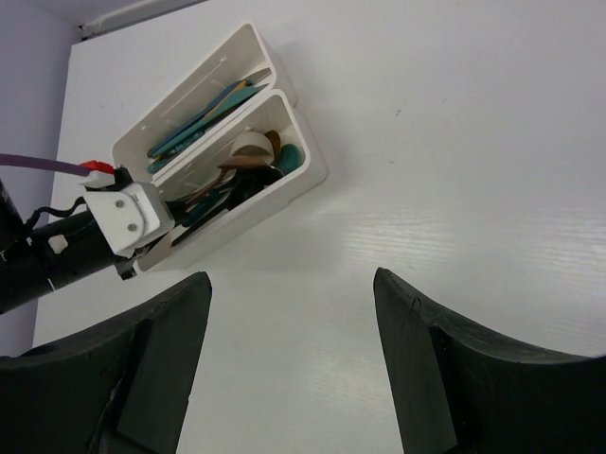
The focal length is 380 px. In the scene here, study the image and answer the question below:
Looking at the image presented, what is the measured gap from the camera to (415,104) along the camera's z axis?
0.365 meters

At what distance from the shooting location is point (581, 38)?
30.1cm

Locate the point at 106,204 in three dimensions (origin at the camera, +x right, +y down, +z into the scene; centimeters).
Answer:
(-14.5, -1.8, 27.1)

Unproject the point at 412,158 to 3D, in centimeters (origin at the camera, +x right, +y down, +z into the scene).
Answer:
(10.4, -6.9, 36.2)

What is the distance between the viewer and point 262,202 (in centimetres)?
38.6

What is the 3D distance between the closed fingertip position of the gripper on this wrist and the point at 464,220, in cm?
23.7

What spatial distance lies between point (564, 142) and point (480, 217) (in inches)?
3.42

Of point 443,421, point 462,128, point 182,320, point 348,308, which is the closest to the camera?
point 443,421

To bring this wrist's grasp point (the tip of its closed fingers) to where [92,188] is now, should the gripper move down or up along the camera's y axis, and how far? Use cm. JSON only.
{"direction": "up", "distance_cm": 4.9}

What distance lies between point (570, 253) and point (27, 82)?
853mm

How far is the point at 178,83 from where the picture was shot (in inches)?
17.70

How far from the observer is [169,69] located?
0.554m

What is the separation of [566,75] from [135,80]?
0.576 meters

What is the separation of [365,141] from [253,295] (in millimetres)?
216

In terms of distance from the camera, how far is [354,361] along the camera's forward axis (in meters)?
0.371

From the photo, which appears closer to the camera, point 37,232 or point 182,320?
point 182,320

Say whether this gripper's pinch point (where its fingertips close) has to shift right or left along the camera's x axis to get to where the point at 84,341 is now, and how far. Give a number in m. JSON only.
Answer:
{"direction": "left", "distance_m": 0.042}

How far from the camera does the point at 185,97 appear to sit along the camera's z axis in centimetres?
47.0

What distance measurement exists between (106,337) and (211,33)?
0.535 meters

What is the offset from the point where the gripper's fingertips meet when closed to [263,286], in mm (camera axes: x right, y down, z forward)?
(-42, 46, 285)

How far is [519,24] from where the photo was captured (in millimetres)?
325

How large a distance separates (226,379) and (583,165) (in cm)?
42.1

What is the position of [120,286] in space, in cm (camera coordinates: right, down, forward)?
(-28.0, 8.6, 56.6)

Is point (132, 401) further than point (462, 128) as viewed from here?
No

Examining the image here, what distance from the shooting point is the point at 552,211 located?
0.300 m

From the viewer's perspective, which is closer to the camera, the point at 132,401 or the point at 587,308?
the point at 132,401

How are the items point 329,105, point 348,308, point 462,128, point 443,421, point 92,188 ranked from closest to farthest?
point 443,421 < point 92,188 < point 462,128 < point 348,308 < point 329,105
